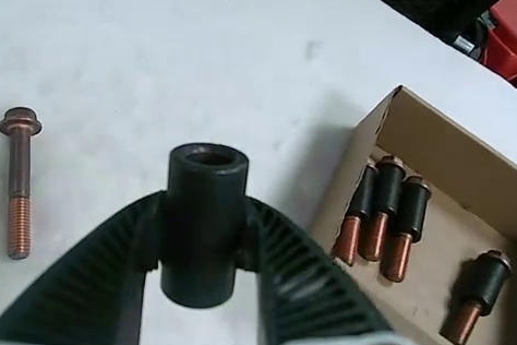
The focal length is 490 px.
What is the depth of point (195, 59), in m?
0.34
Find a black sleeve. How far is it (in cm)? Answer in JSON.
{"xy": [203, 224], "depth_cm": 11.8}
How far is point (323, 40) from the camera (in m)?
0.40
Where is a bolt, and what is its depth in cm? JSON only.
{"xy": [19, 181], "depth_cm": 23.4}
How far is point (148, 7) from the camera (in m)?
0.36
